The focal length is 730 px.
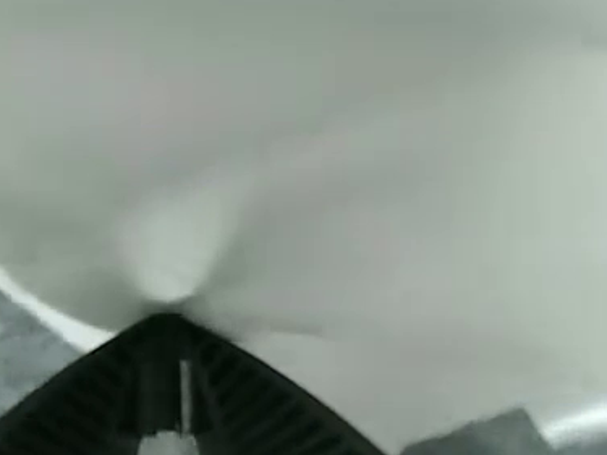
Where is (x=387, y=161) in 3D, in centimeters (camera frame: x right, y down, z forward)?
(1.4, -1.1, 12.3)

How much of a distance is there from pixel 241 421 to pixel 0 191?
0.179 ft

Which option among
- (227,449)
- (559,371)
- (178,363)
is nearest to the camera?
(227,449)

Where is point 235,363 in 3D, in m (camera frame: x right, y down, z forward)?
(-0.011, 0.021, 0.113)

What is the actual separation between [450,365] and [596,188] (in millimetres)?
45

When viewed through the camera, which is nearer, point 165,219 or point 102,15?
point 102,15

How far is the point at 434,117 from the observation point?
12.1 cm

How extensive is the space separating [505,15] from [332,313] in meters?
0.061

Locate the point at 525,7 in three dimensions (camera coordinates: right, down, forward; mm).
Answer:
(32, -32, 111)

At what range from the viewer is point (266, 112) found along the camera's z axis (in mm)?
113

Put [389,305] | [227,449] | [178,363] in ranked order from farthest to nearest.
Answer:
[389,305] → [178,363] → [227,449]

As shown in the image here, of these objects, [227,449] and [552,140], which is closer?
[227,449]

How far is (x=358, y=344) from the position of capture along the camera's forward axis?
0.148m

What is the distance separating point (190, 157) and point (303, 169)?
1.9 cm

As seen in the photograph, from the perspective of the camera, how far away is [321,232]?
129 mm

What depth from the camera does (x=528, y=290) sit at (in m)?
0.146

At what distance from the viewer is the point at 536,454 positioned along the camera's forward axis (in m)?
0.189

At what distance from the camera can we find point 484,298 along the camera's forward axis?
145 mm

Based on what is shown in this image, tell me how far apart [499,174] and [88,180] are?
0.070m

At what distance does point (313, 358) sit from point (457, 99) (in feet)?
0.196

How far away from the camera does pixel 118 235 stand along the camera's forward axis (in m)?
0.121

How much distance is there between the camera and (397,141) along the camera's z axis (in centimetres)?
12.2

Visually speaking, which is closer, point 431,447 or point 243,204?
point 243,204
